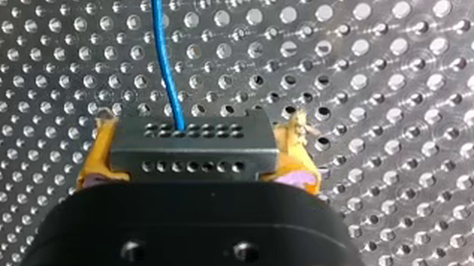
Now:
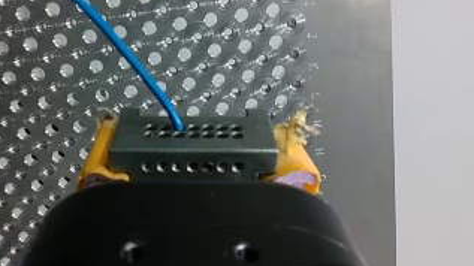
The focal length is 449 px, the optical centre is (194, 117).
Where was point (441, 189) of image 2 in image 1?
out of view
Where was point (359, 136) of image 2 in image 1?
out of view
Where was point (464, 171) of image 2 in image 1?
out of view
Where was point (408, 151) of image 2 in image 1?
out of view
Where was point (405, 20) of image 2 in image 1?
out of view
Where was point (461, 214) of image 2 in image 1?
out of view
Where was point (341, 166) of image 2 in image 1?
out of view
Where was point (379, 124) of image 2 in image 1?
out of view
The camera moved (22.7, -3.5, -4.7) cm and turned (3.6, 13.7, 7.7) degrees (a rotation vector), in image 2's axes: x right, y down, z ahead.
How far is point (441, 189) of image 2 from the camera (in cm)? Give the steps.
In image 1: out of view, so can't triangulate
Depth by eye ≈ 36.2 cm
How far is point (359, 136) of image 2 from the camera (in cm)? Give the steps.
In image 1: out of view, so can't triangulate
Depth by eye ≈ 33.5 cm
